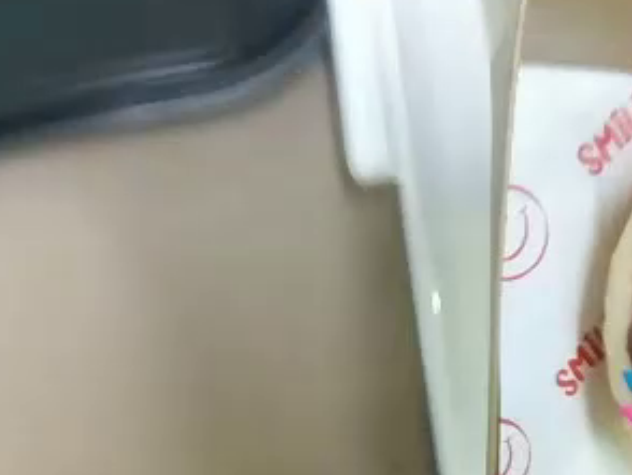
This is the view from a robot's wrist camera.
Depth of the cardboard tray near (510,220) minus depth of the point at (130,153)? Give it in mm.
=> -102
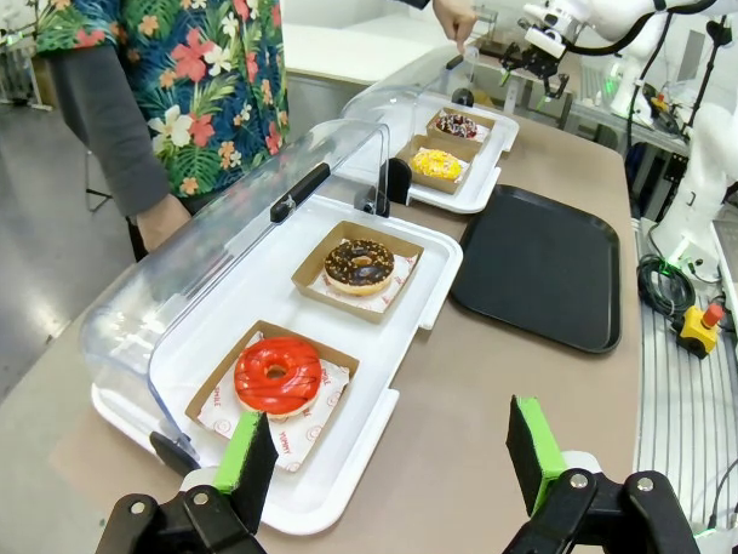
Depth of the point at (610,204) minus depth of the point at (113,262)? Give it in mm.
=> -922
